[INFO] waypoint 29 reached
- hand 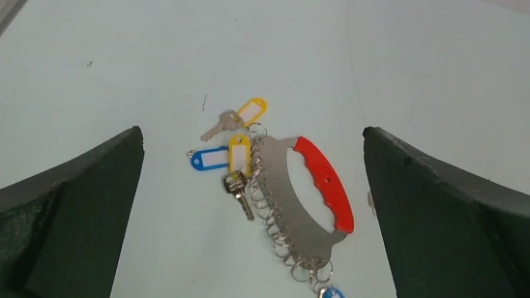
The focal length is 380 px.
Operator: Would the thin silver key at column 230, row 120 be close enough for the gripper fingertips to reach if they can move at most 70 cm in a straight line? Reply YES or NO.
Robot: YES.
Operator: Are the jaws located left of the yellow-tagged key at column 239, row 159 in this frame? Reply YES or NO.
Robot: NO.
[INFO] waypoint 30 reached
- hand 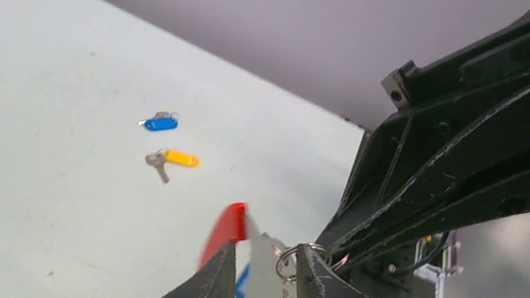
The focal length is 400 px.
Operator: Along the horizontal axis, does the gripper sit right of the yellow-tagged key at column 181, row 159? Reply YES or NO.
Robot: YES.
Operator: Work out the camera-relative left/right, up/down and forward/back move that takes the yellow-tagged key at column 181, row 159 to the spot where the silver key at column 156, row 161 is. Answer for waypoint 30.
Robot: 3.0 cm to the left; 0.4 cm down; 1.3 cm back.
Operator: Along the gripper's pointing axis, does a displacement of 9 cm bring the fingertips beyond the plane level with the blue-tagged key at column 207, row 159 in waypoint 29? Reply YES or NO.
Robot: NO.
